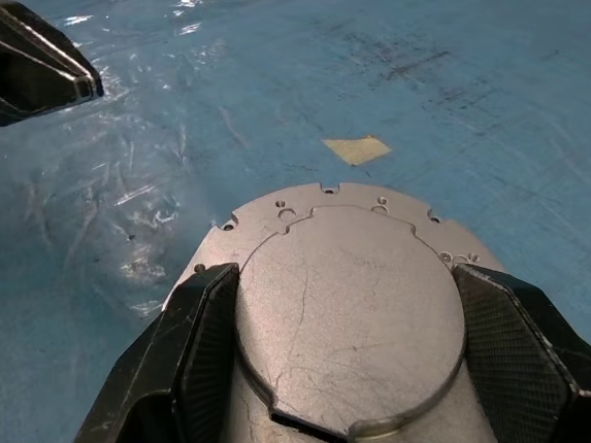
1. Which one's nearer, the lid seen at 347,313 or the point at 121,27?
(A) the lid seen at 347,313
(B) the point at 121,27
A
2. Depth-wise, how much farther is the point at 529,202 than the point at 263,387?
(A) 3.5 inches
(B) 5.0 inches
A
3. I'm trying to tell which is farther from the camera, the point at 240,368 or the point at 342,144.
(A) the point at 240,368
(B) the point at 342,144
B
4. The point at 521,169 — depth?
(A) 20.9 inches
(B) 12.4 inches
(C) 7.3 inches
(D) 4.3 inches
C
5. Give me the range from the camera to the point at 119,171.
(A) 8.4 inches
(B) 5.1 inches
A
